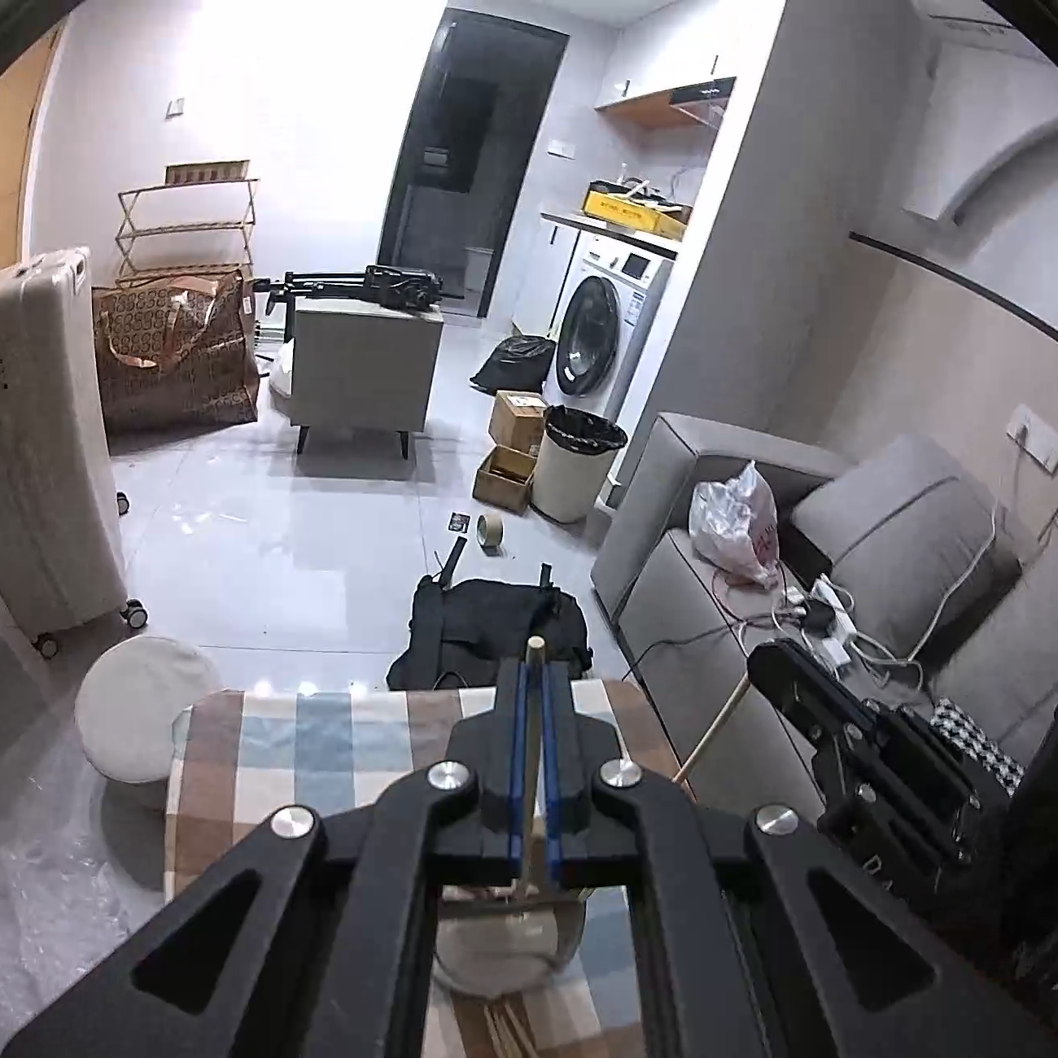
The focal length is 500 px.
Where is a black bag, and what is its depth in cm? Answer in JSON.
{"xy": [469, 626], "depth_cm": 102.8}
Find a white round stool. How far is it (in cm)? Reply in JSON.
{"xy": [144, 681], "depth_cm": 59.6}
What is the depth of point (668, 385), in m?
1.439
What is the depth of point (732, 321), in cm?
132.8
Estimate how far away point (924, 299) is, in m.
0.956
